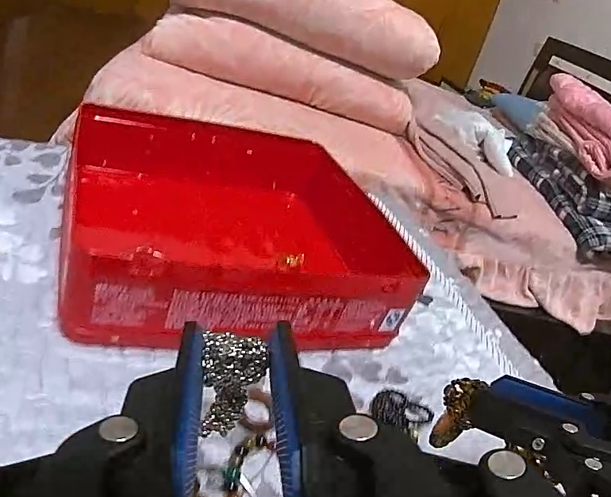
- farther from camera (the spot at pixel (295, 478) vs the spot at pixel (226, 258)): The spot at pixel (226, 258)
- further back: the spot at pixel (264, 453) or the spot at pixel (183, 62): The spot at pixel (183, 62)
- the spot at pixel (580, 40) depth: 2316 mm
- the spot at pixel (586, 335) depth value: 1165 mm
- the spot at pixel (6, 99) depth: 1506 mm
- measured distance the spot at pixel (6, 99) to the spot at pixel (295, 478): 1898 mm
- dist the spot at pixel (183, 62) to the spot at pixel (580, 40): 2445 mm
